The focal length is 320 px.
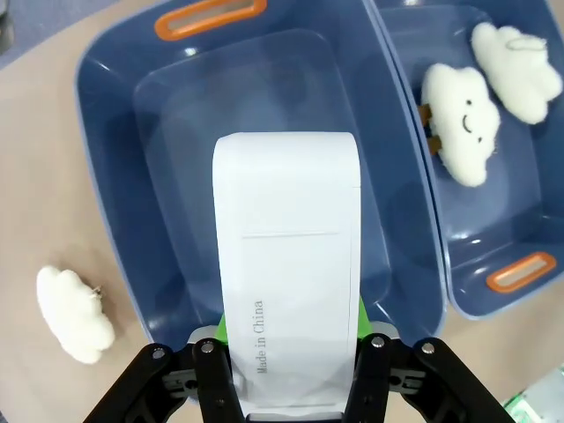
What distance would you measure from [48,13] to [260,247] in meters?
0.391

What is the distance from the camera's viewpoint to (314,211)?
0.320 feet

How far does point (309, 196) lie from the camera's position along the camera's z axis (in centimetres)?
9.7

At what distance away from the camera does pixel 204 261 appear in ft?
0.912

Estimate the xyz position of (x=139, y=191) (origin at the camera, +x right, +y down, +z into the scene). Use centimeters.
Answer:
(-11.3, -2.0, 23.8)

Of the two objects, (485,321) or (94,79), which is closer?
(94,79)

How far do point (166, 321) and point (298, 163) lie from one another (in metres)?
0.179

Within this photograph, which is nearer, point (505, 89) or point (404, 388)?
point (404, 388)

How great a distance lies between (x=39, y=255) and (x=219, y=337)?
295mm

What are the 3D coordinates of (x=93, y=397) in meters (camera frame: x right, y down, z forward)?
(-0.230, 0.223, 0.299)

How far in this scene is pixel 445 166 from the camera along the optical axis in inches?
9.76

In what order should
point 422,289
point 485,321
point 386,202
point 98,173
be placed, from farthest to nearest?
point 485,321 → point 386,202 → point 422,289 → point 98,173

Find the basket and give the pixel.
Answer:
(110, 186)

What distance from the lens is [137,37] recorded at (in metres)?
0.190

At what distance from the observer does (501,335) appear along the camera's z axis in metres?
0.309

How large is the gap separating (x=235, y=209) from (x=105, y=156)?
0.149 m

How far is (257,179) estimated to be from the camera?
0.312ft

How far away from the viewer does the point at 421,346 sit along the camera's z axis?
0.098m
